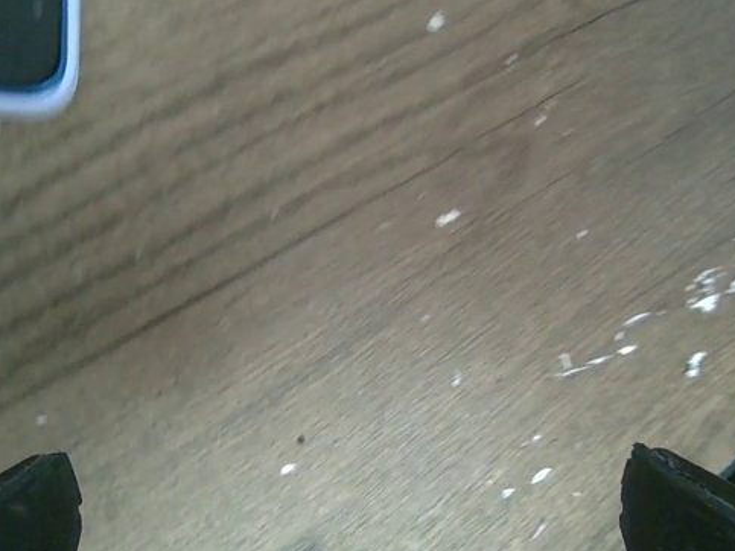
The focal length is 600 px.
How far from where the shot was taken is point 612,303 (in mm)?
250

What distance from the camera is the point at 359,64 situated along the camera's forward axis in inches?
8.68

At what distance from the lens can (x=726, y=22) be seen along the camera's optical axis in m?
0.288

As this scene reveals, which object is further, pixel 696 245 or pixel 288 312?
pixel 696 245

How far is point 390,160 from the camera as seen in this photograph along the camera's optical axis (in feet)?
0.726

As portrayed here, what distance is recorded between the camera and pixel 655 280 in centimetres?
25.9

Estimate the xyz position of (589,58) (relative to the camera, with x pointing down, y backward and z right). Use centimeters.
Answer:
(-9.3, -25.8, 9.5)

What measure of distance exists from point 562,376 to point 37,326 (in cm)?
18.9

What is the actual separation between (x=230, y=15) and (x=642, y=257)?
19.2cm

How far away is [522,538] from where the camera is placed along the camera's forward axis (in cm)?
22.6

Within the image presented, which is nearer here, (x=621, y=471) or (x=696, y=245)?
(x=621, y=471)

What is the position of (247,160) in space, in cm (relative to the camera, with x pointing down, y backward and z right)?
(-3.9, -20.3, -4.1)

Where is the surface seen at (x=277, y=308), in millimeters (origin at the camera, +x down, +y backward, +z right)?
(11, -202, -31)

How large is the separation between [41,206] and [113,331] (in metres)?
0.044

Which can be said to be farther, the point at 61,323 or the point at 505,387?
the point at 505,387

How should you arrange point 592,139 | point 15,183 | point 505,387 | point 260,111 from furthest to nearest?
point 592,139 → point 505,387 → point 260,111 → point 15,183

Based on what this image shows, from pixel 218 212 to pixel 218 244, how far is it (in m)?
0.011

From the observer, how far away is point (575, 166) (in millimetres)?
250

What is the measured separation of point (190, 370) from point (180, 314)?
0.018 meters

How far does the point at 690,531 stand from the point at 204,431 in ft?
0.486

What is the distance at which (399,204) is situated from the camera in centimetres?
22.1

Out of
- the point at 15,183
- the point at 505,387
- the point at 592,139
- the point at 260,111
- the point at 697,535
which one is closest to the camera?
the point at 697,535

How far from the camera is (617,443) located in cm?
24.5
